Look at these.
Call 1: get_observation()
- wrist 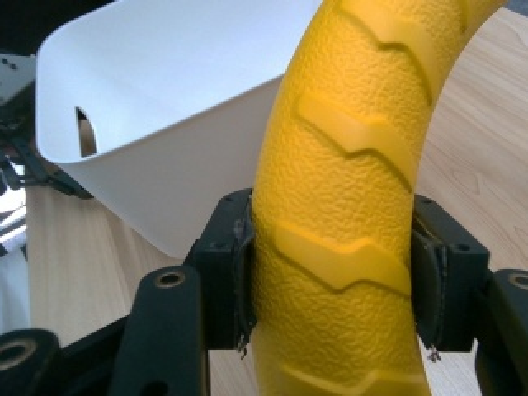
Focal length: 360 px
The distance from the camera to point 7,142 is 35.7 cm.
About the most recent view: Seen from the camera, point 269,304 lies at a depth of 8.2 cm.
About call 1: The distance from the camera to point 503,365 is 6.4 cm.
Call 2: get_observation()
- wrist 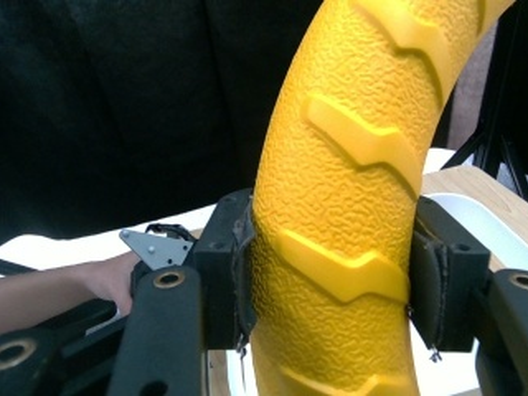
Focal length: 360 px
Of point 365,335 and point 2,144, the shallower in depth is point 365,335.
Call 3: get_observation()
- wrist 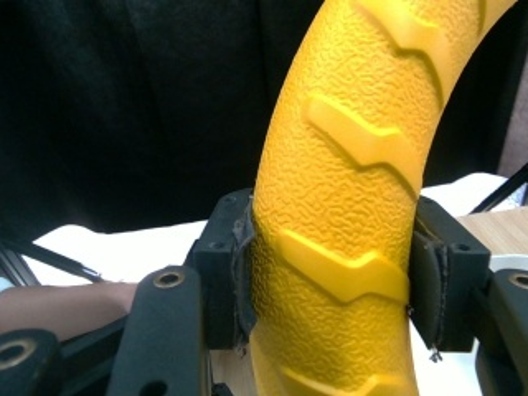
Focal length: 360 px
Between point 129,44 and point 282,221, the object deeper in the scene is point 129,44.
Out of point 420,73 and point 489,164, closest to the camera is point 420,73.
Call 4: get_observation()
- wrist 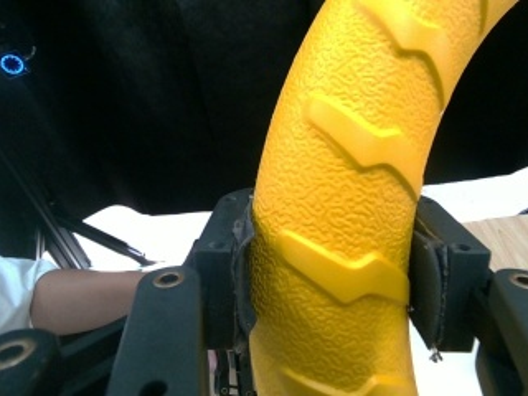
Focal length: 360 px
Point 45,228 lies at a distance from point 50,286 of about 115.7 cm.
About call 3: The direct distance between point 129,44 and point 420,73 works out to 118.6 cm.
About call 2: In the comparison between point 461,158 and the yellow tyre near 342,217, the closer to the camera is the yellow tyre near 342,217.
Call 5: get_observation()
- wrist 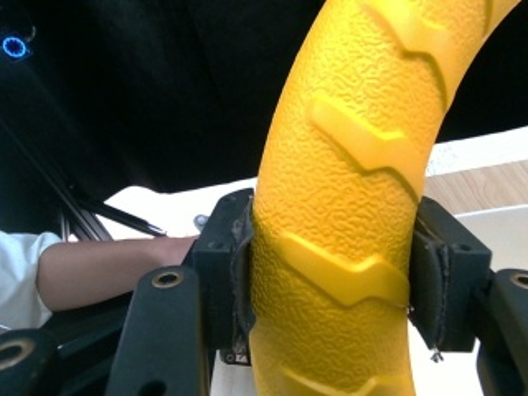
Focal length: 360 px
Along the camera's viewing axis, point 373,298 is 7.8 cm out.
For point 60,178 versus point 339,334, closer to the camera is point 339,334.
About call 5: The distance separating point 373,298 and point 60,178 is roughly 158.5 cm.
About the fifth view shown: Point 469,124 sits 122.0 cm from the camera.
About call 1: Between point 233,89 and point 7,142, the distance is 22.2 cm.
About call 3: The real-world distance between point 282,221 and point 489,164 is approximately 166.5 cm.
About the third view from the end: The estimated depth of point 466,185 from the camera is 142.5 cm.
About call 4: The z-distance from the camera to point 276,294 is 8.2 cm.
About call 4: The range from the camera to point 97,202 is 154.0 cm.
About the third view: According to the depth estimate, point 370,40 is 7.2 cm from the camera.
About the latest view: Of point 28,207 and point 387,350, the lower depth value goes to point 387,350.
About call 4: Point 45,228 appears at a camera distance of 148.1 cm.
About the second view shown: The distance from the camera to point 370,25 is 7.2 cm.
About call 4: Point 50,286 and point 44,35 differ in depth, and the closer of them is point 50,286.
